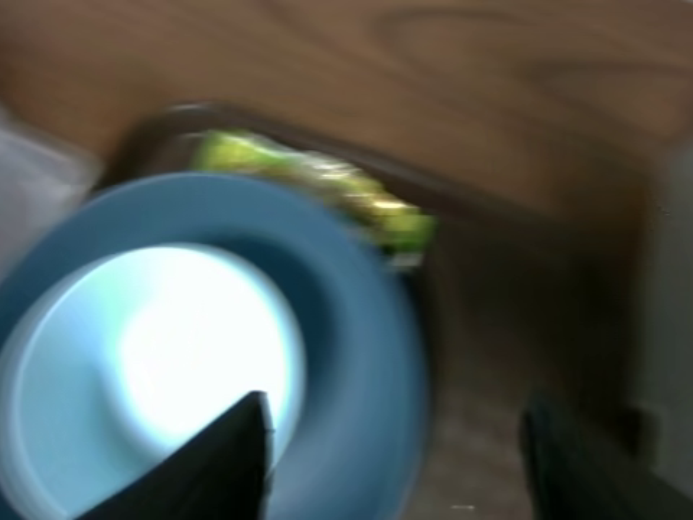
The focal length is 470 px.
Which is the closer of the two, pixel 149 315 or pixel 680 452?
pixel 680 452

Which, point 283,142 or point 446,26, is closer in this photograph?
point 283,142

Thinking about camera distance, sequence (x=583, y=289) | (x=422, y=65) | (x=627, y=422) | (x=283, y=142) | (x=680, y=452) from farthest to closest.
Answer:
(x=422, y=65) → (x=283, y=142) → (x=583, y=289) → (x=627, y=422) → (x=680, y=452)

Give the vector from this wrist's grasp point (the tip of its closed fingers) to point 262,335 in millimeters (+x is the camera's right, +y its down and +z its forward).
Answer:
(-45, -1, 117)

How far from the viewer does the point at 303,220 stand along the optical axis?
23.0cm

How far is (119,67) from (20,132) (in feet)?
0.234

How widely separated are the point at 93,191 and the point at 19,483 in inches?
5.85

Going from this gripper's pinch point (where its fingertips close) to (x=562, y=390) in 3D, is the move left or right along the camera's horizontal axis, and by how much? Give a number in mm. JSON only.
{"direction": "right", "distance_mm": 106}

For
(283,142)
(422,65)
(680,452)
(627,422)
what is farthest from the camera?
(422,65)

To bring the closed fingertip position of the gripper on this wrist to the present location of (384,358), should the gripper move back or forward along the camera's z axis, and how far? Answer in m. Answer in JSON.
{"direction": "forward", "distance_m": 0.117}

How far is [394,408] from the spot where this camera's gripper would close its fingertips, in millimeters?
113

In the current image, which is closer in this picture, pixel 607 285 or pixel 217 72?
pixel 607 285

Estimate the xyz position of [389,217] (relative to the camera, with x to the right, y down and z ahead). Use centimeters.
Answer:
(2.4, -2.3, 25.7)

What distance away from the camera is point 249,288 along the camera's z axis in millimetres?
216

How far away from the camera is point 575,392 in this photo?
23.7cm

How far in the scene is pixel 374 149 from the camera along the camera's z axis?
11.38 inches

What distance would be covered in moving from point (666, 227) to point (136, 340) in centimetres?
29.8

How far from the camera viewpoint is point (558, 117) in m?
0.290

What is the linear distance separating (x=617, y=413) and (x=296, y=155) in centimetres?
22.4

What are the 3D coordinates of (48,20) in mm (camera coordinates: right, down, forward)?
(-199, -161, 331)

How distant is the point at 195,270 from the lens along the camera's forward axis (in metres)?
0.224

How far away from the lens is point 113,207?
232 mm

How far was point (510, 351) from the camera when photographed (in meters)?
0.246

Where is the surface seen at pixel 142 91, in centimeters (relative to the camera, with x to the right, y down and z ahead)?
(-13.0, -10.8, 31.0)

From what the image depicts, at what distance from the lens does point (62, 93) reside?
1.026ft

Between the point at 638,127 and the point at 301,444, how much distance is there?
279 millimetres

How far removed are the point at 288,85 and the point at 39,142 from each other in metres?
0.149
